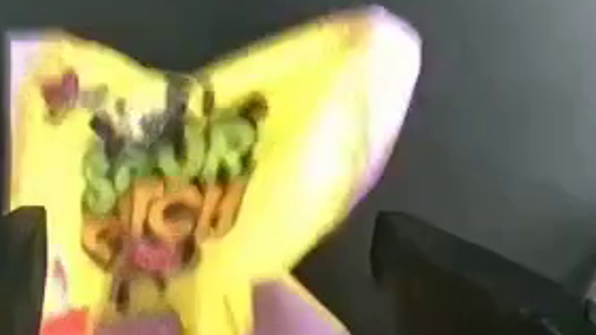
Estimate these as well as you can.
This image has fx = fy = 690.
what is distance between the yellow packet at (187, 223) and the surface at (476, 321)
Options: 89 millimetres | 41 millimetres
Answer: 41 millimetres
How far from the surface at (166, 276) is the surface at (571, 77)?
Options: 100 millimetres | 186 millimetres
Answer: 100 millimetres
Quick one: depth of the surface at (166, 276)?
Options: 102 millimetres | 48 millimetres
Answer: 102 millimetres
Distance of the yellow packet at (187, 223) from the lens?
Options: 904 millimetres | 436 millimetres | 210 millimetres | 102 millimetres
Answer: 102 millimetres
Any idea how far the surface at (191, 145) is from the surface at (168, 196) (mm)?
Answer: 8 millimetres
please estimate depth for the surface at (191, 145)
Options: 102 millimetres | 64 millimetres
Answer: 102 millimetres
